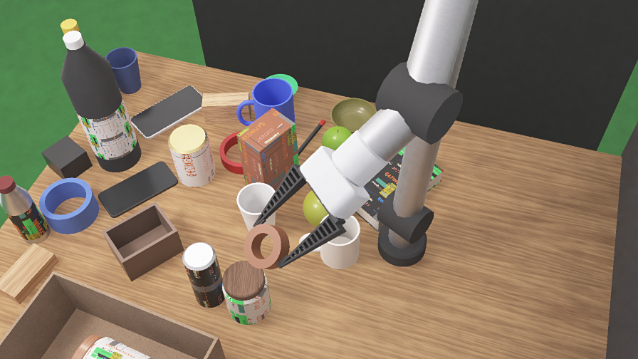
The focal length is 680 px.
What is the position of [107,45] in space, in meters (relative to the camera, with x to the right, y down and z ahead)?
(-0.792, -0.503, 2.547)

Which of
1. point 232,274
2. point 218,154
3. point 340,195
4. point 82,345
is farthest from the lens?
point 218,154

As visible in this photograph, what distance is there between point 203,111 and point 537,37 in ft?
2.596

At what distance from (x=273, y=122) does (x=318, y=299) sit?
32.0 centimetres

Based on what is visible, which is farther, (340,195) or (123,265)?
(123,265)

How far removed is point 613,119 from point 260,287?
1.625 meters

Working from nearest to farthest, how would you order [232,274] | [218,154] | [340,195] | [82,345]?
[340,195] → [82,345] → [232,274] → [218,154]

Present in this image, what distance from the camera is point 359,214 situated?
127.9cm

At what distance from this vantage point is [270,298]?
3.864 feet

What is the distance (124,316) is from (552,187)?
0.818 metres

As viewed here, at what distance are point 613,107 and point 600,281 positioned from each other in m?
0.641

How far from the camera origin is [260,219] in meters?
0.834

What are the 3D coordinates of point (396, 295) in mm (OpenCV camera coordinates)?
(134, 200, 1174)

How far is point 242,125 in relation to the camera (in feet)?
4.695

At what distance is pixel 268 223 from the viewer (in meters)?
1.214

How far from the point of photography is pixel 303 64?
1894mm

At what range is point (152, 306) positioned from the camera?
3.851 feet

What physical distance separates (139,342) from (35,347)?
0.162 meters

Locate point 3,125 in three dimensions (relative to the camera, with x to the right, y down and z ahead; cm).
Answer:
(-107.3, -18.5, 230.8)

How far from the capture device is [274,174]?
1241mm

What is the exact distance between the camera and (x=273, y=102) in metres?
1.415

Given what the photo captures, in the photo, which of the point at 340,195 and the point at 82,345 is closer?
the point at 340,195

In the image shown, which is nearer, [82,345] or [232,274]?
[82,345]
